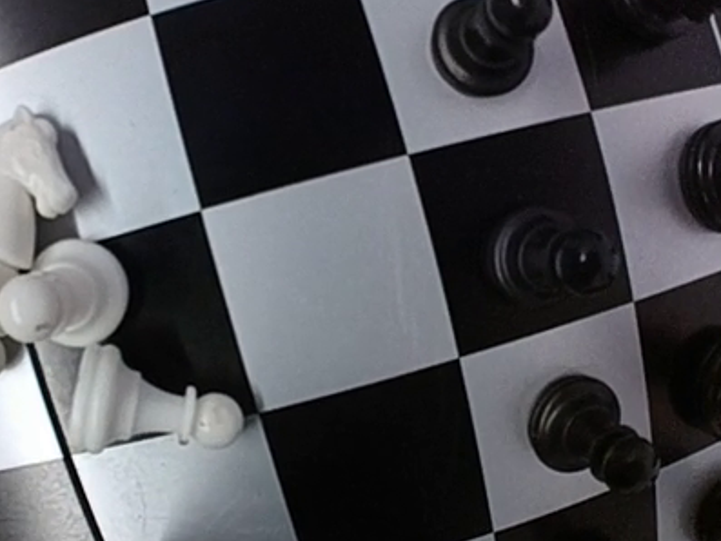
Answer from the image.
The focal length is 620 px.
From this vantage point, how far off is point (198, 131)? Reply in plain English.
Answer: Point (198, 131) sits 0.086 m from the camera.
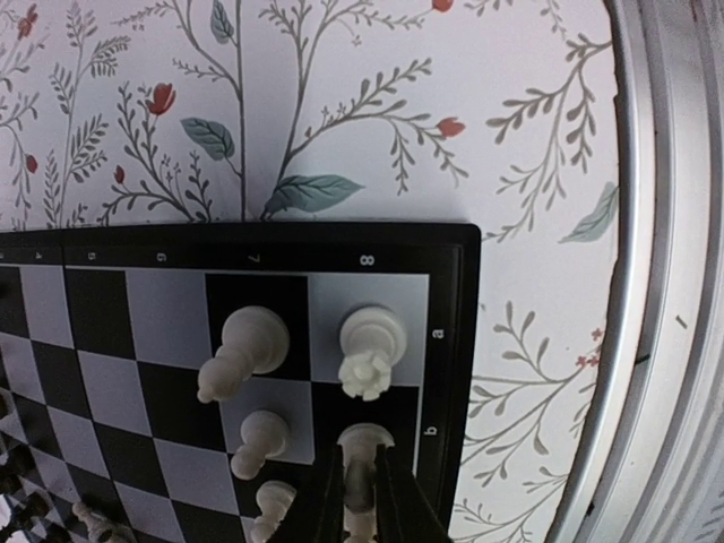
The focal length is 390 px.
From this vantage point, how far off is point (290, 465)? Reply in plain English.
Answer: Point (290, 465) sits 0.115 m from the camera.
